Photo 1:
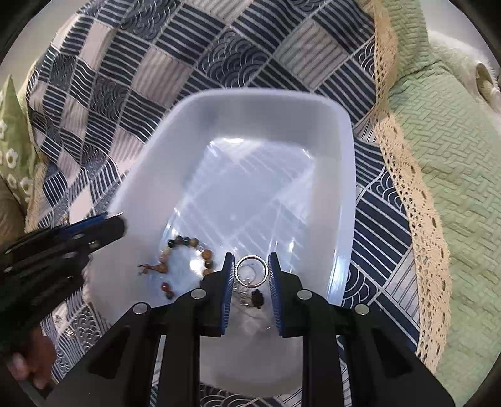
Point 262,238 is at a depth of 195 mm.
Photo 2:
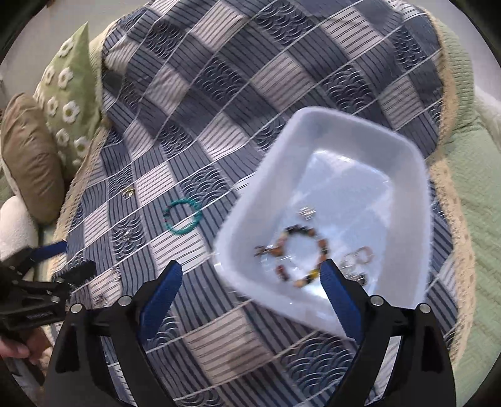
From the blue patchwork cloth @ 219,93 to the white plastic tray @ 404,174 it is 324 mm.
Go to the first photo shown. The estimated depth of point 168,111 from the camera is 243 mm.
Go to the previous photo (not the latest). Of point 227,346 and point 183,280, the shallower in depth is point 227,346.
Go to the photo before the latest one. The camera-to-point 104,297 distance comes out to 131 mm.
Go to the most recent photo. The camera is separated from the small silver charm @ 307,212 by 248 mm.
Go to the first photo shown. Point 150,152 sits 186 mm from the camera.
